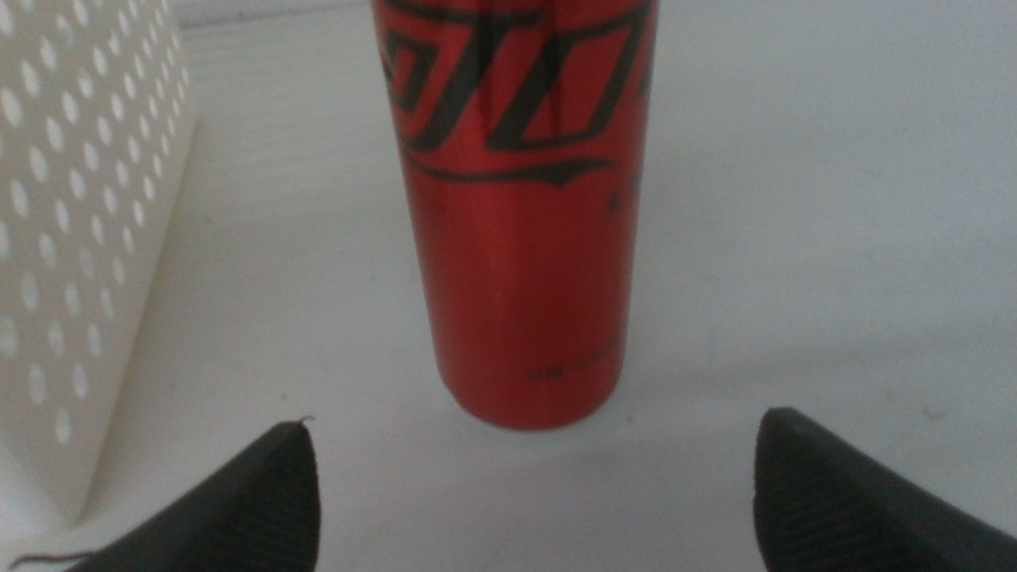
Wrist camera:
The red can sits 13 cm from the camera.
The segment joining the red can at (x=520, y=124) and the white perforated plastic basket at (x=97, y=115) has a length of 16 cm.
